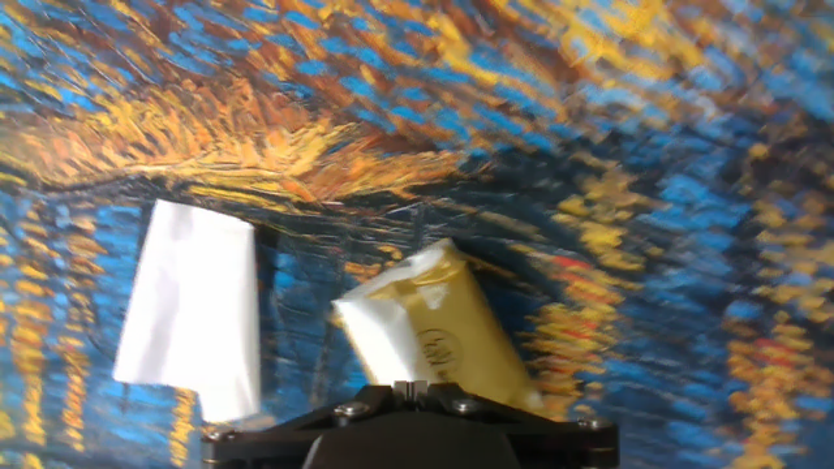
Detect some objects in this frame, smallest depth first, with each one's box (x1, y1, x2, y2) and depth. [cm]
gold packet: [334, 240, 543, 412], 35.1 cm
white paper: [113, 201, 261, 422], 41.7 cm

